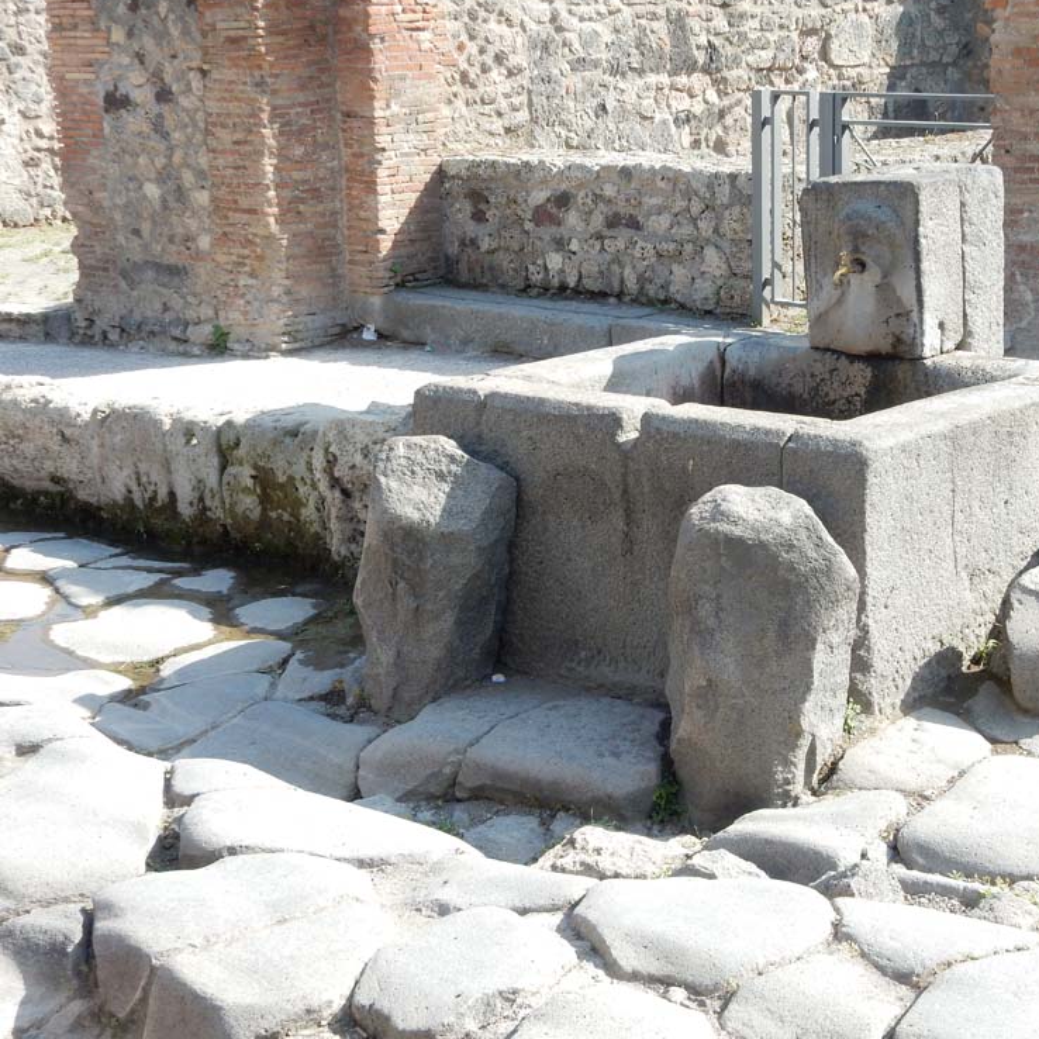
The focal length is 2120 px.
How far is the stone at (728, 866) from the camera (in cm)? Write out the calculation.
Endpoints: (677, 872), (763, 870)
Physical span ≈ 20.3 cm
Apparent span = √((763 - 677)² + (872 - 870)²) = 86 px
Distance = focal length × physical span / apparent span = 2120 × 20.3 / 86 = 500.4 cm
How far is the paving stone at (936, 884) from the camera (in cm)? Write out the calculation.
Endpoints: (894, 875), (990, 893)
Physical span ≈ 22.1 cm
Apparent span = √((990 - 894)² + (893 - 875)²) = 98 px
Distance = focal length × physical span / apparent span = 2120 × 22.1 / 98 = 478.1 cm
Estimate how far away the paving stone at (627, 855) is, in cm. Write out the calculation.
Endpoints: (534, 864), (701, 842)
Physical span ≈ 40.0 cm
Apparent span = √((701 - 534)² + (864 - 842)²) = 168 px
Distance = focal length × physical span / apparent span = 2120 × 40.0 / 168 = 504.8 cm
